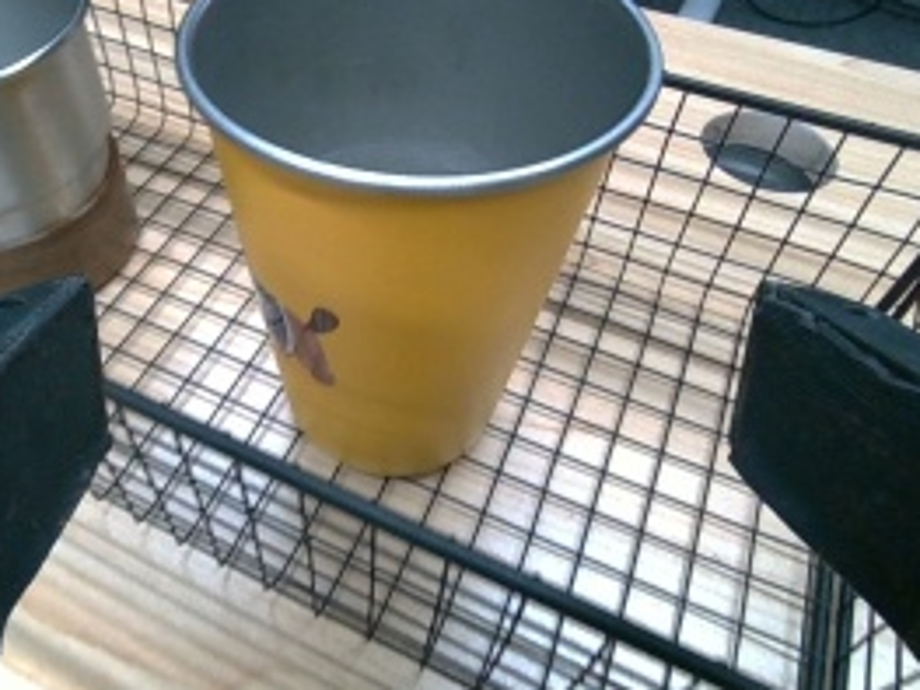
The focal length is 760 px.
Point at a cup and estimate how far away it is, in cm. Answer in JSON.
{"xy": [421, 68], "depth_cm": 18.7}
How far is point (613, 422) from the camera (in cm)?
21.5
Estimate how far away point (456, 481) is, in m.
0.20
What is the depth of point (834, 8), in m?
1.54
